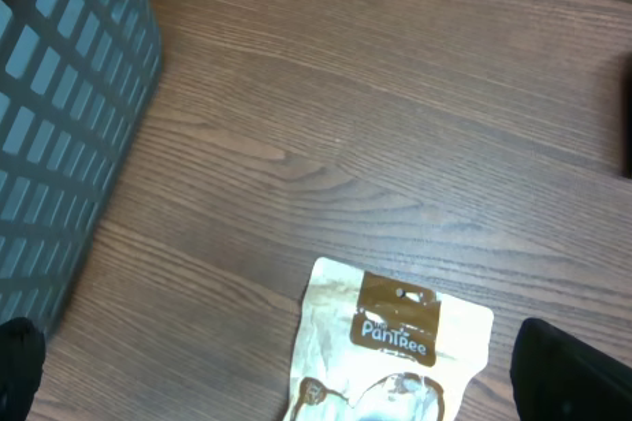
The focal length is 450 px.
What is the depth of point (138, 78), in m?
0.377
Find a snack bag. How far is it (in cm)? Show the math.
Position in the image: (394, 338)
Edge pixels: (295, 343), (471, 377)
Apparent size = √((471 − 295)² + (377 − 343)²) = 179 px
Real size ≈ 14.8 cm
Distance from the camera = focal length × real size / apparent size = 450 × 14.8 / 179 = 37.2 cm
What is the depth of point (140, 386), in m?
0.390
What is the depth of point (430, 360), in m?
0.360
